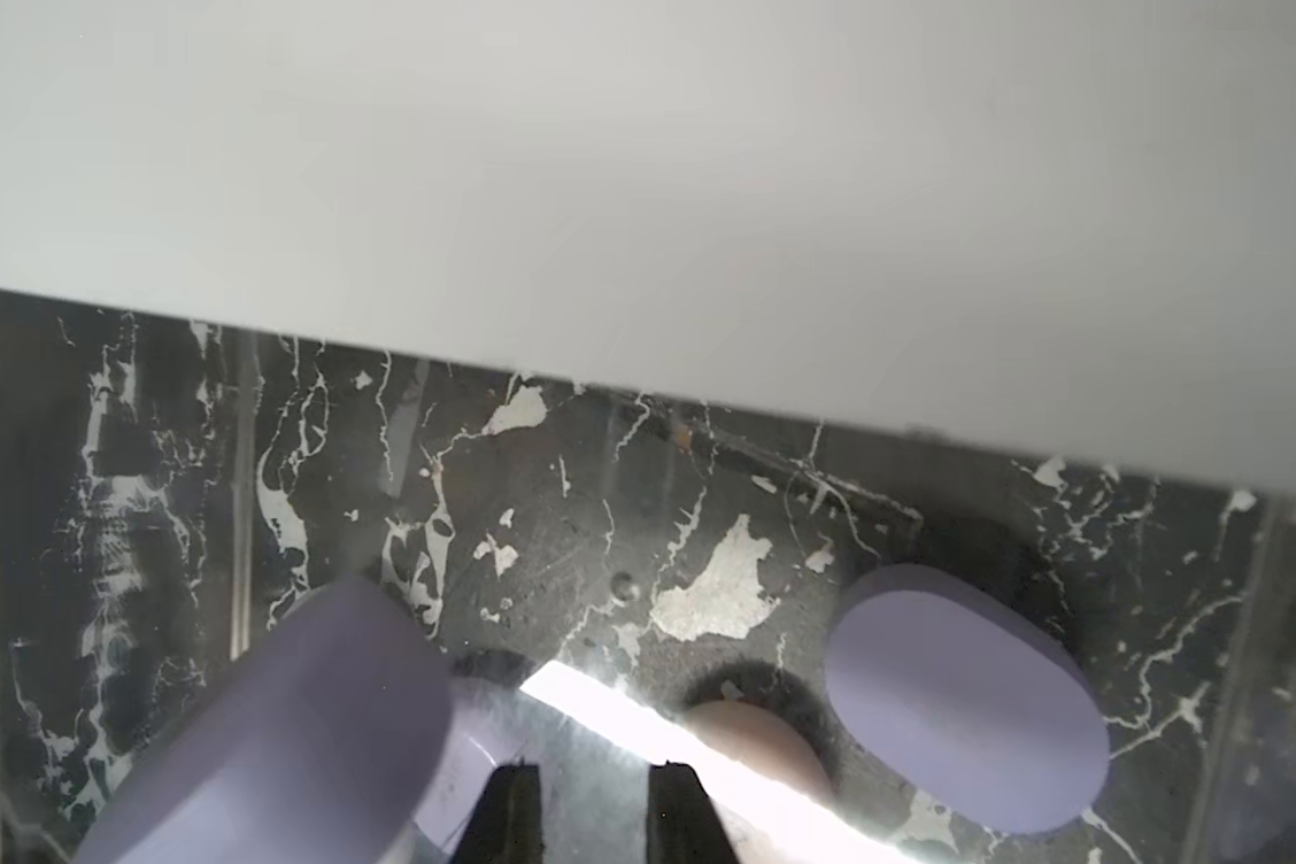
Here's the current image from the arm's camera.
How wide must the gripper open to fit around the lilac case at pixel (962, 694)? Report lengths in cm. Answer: Probably around 4 cm.
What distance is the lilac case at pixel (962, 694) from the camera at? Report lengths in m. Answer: About 0.17 m from the camera.
